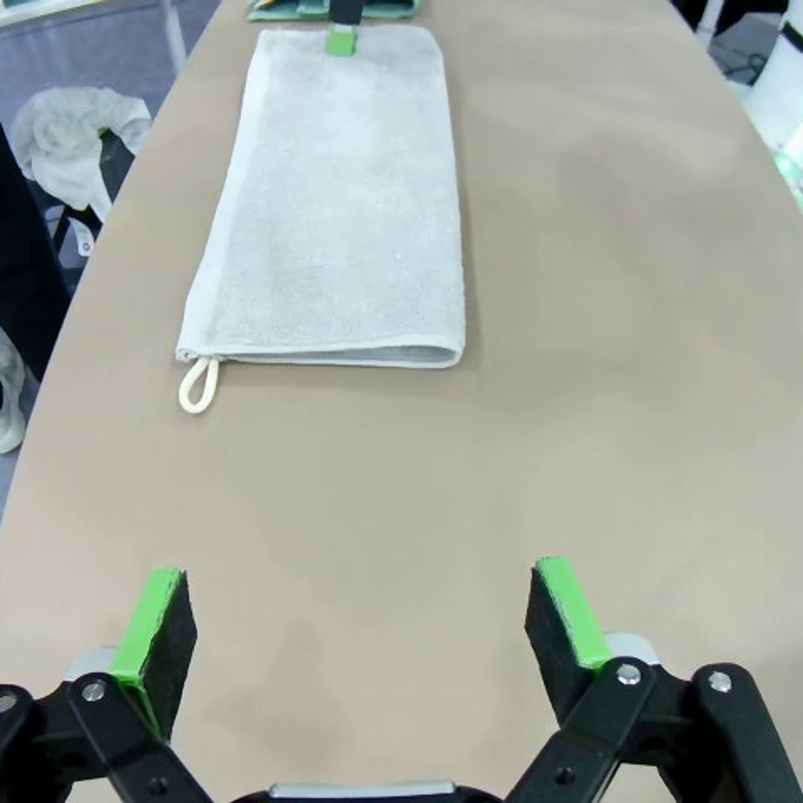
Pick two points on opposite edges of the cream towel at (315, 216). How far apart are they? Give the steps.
Real size ≈ 18.0 cm
Edge pixels: (212, 222), (459, 208)
Size in the image = √((459 − 212)² + (222 − 208)²) = 247 px
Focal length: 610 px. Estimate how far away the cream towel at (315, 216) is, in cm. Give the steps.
Depth = focal length × real size ÷ size in the image = 610 × 18.0 ÷ 247 = 44.5 cm
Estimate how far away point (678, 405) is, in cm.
34.2
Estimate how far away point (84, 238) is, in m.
1.31
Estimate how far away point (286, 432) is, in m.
0.34
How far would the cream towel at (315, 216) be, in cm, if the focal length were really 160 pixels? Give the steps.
Depth = focal length × real size ÷ size in the image = 160 × 18.0 ÷ 247 = 11.7 cm
